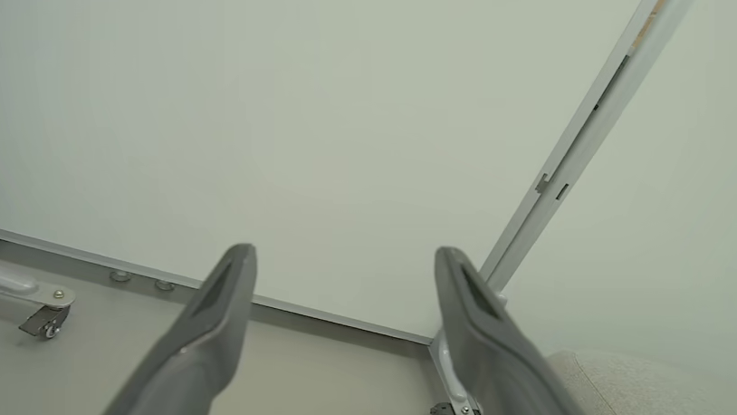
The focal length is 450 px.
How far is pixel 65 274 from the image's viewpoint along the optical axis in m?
0.800

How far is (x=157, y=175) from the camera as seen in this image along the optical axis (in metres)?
0.727

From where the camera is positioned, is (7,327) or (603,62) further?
(603,62)

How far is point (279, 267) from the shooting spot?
844 mm

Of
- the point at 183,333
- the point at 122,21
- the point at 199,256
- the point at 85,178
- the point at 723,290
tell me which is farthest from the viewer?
the point at 723,290

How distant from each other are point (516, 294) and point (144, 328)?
75.0 cm

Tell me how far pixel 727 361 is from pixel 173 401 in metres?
1.510

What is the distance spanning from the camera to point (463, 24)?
718mm

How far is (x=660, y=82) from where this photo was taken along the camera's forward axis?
0.817 metres

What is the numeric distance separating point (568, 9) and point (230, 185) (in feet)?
2.016

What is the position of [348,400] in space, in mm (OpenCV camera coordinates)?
(-37, 364, 819)

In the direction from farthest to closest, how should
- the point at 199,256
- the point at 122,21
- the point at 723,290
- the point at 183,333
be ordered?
the point at 723,290 > the point at 199,256 > the point at 122,21 > the point at 183,333

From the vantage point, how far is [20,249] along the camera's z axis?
2.633 feet

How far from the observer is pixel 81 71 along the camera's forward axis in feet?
2.099

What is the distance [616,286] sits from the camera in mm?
999

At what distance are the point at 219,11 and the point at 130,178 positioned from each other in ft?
1.010

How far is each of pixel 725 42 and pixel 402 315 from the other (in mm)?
757

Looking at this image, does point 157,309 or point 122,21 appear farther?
point 157,309

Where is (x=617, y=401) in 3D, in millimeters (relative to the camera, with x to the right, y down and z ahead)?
(309, 242, 556)

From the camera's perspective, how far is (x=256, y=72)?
0.689 metres

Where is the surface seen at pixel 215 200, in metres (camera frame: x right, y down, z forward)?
(-0.266, -0.012, 0.764)

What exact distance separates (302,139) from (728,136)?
0.802 m
